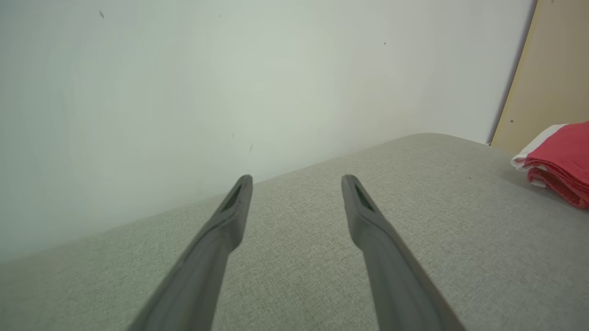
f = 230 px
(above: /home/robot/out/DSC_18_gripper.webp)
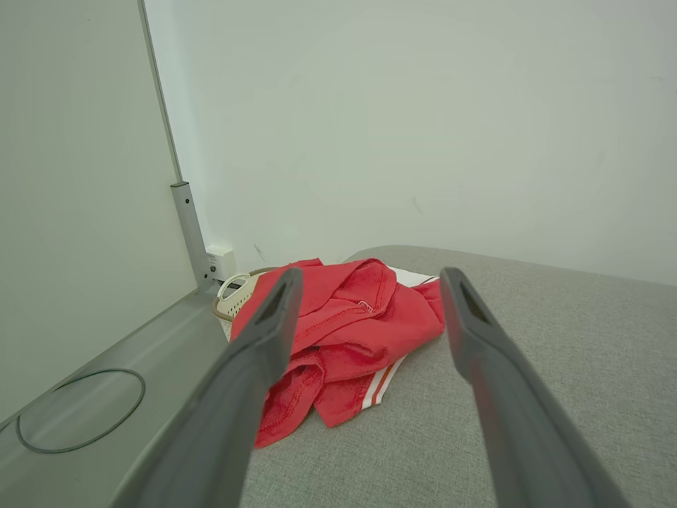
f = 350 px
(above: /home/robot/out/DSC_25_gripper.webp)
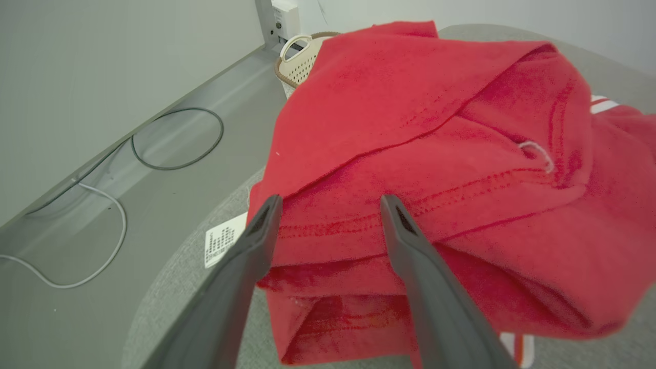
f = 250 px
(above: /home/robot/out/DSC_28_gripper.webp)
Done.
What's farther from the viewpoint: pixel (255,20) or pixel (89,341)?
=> pixel (255,20)
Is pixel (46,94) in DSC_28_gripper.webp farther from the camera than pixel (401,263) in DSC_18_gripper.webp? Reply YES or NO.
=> YES
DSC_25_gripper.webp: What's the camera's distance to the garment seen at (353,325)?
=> approximately 28.2 centimetres
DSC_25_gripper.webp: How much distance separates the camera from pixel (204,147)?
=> approximately 86.8 centimetres
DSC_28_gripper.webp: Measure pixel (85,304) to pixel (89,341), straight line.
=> approximately 7.0 centimetres
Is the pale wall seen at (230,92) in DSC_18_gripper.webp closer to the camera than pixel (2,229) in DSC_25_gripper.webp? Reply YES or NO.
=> YES
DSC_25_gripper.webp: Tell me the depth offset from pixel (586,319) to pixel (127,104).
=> approximately 39.5 centimetres
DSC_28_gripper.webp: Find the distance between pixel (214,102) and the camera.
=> approximately 75.3 centimetres
